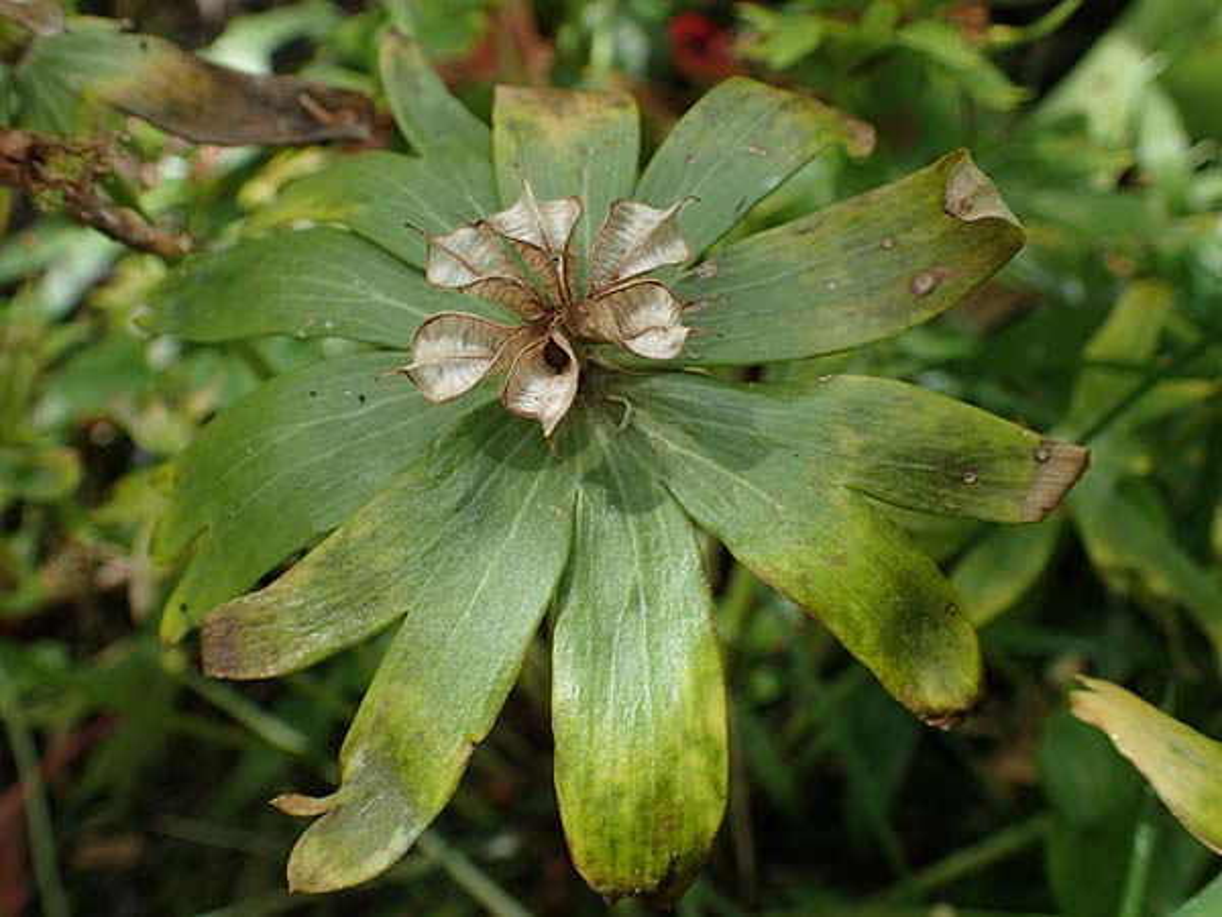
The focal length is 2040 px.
How much distance separates the camera from the leaf rosette?
about 18.3cm
What's the distance to the green leaf located at column 634, row 685 from the camera position?
about 17.1cm
Depth reading at the surface at column 1041, row 459?
about 17.5cm
Range to the surface at column 412, row 451?
about 18.5cm
Can you estimate how far the leaf rosette located at column 599, row 459 is from the green leaf located at column 634, row 685?
about 2.3cm
Give me the range from the camera to the surface at column 762, row 520.
about 17.6cm
Tell me the distance from the viewpoint to the surface at column 628, row 528.
about 17.9cm
